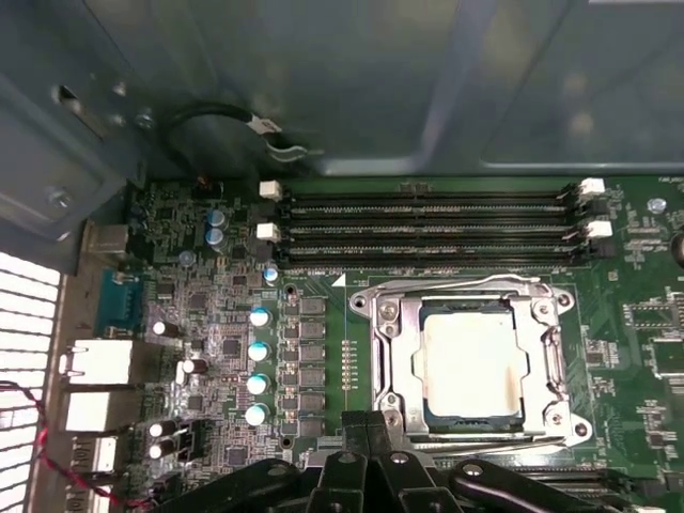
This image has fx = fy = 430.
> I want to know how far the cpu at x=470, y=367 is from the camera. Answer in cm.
Roughly 18.0 centimetres
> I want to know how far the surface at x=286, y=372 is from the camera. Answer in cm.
Roughly 18.7 centimetres
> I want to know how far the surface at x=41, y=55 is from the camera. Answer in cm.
Roughly 11.3 centimetres
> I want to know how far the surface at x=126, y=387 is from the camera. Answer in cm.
Roughly 17.2 centimetres
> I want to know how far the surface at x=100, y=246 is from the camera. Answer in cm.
Roughly 17.7 centimetres
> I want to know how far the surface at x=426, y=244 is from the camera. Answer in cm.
Roughly 20.1 centimetres
